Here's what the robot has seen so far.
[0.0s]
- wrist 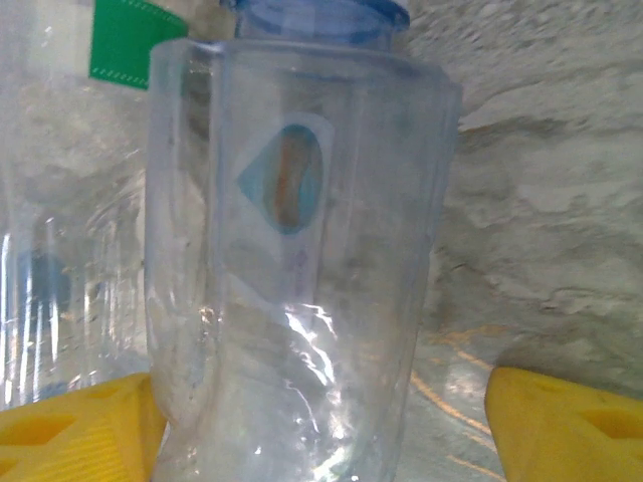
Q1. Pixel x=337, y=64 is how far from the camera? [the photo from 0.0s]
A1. 8.6 centimetres.

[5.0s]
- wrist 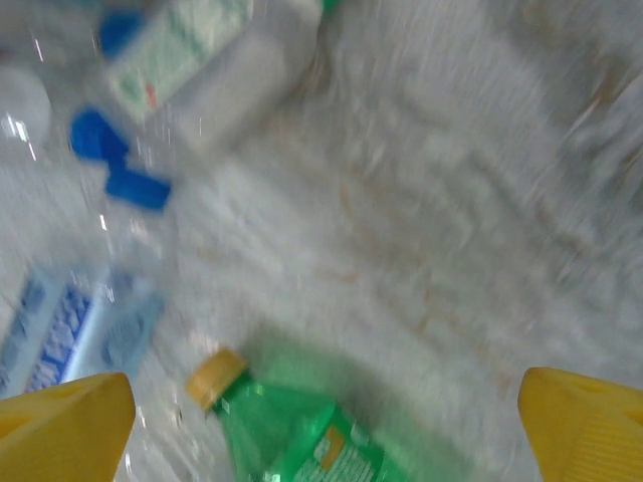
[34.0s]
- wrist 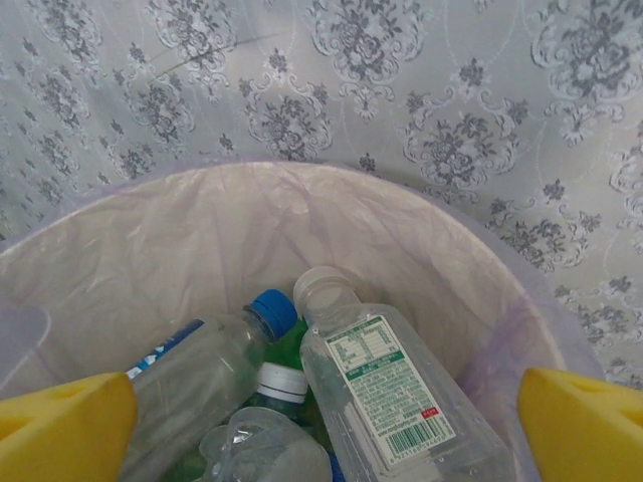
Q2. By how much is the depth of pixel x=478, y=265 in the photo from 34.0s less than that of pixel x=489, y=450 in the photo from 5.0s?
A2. 3.9 centimetres.

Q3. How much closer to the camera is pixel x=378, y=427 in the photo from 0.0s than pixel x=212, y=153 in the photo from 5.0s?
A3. 13.1 centimetres.

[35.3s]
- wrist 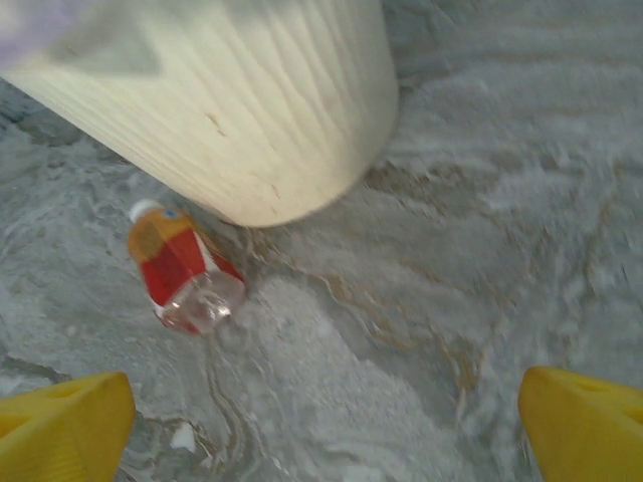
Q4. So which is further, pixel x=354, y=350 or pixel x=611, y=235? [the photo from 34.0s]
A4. Pixel x=611, y=235.

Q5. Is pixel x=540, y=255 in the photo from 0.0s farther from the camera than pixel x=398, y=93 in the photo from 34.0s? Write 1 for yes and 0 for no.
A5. 0

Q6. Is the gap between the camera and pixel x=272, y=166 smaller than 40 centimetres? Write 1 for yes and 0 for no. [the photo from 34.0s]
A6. 1

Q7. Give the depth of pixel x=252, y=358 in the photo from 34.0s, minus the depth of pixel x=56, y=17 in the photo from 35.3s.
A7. 9.4 centimetres.

